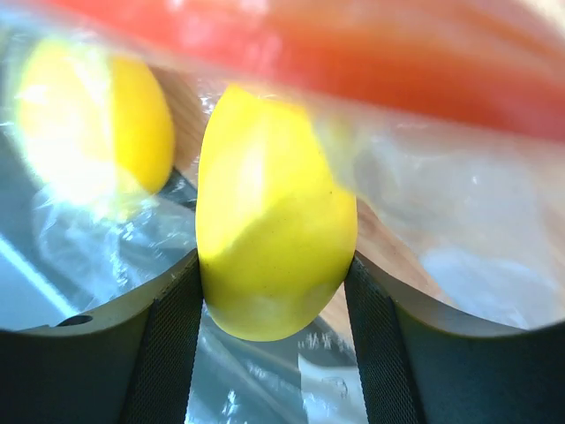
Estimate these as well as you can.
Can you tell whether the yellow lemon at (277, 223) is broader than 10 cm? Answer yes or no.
No.
